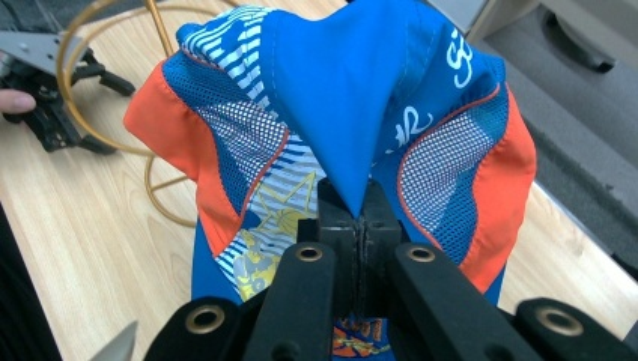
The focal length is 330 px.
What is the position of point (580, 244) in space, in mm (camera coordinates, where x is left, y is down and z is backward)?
(-360, 89, -446)

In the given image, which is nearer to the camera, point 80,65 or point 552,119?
point 80,65

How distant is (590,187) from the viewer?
1238mm

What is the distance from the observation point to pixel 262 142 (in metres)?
0.111

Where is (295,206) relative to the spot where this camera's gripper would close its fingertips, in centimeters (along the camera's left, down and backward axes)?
(1.7, 0.3, -0.7)

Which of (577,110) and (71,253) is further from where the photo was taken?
(577,110)

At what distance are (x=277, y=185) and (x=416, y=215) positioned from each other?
54mm

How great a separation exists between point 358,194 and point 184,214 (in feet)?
1.160

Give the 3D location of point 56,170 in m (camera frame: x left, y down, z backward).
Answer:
(0.326, -0.012, -0.404)

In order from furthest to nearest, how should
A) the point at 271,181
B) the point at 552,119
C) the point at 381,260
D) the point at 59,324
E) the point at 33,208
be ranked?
the point at 552,119, the point at 33,208, the point at 59,324, the point at 271,181, the point at 381,260

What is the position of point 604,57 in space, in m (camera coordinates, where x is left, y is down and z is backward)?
(-1.308, -0.560, -1.489)

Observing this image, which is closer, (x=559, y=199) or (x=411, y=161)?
(x=411, y=161)

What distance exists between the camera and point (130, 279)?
1.174 feet

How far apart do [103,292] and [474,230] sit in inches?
14.98

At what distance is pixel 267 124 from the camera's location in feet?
0.348

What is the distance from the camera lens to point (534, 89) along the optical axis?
1.433 m

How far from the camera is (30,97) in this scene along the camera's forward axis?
342 millimetres

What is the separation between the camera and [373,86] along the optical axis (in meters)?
0.095

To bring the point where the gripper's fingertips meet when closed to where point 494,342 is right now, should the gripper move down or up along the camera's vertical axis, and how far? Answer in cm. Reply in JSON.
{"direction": "down", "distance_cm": 1.8}

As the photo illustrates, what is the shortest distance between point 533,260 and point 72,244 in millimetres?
564

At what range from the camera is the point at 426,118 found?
0.354ft

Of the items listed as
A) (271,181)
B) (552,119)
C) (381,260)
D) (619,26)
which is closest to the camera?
(381,260)

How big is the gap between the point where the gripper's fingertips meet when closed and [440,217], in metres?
0.041

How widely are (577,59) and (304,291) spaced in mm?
2048

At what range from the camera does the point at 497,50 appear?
1.523 m

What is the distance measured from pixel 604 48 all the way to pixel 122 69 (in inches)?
58.74

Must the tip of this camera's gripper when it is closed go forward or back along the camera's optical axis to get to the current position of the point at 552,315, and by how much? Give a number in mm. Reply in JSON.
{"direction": "back", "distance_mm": 55}
